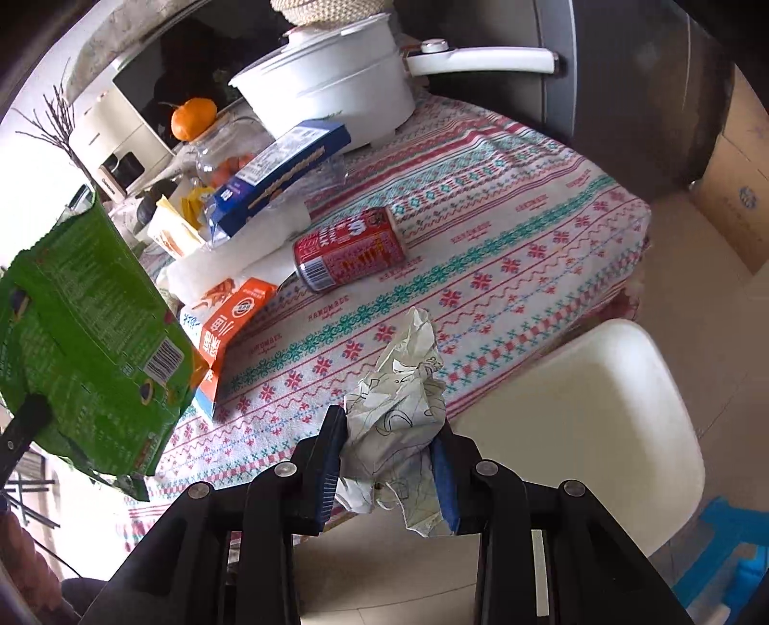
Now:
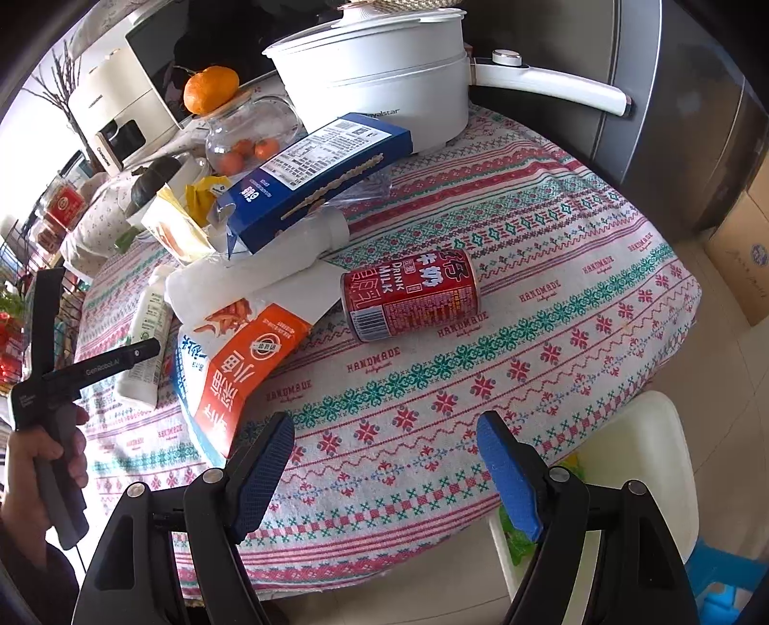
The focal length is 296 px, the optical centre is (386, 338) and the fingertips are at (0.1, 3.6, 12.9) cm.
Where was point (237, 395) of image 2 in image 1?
[220, 345]
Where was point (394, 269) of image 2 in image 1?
[330, 229]
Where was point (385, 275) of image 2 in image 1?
[323, 234]
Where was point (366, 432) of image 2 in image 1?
[322, 366]
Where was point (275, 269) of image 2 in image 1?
[253, 251]
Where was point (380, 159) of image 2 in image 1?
[323, 152]
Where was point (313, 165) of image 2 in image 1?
[270, 165]
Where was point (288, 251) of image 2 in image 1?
[262, 236]
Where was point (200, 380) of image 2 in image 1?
[195, 343]
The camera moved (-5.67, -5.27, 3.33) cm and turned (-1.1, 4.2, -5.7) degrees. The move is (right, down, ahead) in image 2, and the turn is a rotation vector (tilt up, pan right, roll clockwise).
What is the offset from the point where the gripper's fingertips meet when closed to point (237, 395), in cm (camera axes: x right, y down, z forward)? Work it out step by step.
Same point in image 1: (220, 345)
Lens distortion: too large to triangulate
Estimated depth ≈ 18.1 cm
Right of the camera ≈ -10.1 cm
Down from the camera ≈ 3.9 cm
Offset = (right, down, depth) − fingertips = (-10.1, 3.9, 18.1) − (0.1, 3.6, 12.9) = (-10.2, 0.3, 5.2) cm
Between the fingers? no
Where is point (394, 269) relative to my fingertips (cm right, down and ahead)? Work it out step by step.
Same point in image 1: (330, 229)
Lens distortion: small
Corrected for the turn = (330, 229) rotated by (1.1, -4.2, 5.7) degrees = (318, 215)
Parallax in x = 318 − 394 = -76 px
Pixels from centre = 318 − 386 = -68 px
Depth = (focal length × move right − pixels from centre × move ahead) / parallax = (296 × (-5.67) − (-68) × 3.33) / (-76) = (-1678.32 − (-226.44)) / (-76) = -1451.88 / (-76) = 19.1 cm
Right of the camera = (x − centre x) × depth / focal length = (394 − 386) × 19.1 / 296 = 0.5 cm
Down from the camera = (y − centre y) × depth / focal length = (269 − 338) × 19.1 / 296 = -4.5 cm
Offset = (right, down, depth) − fingertips = (0.5, -4.5, 19.1) − (0.1, 3.6, 12.9) = (0.4, -8.1, 6.2) cm
Between the fingers? no
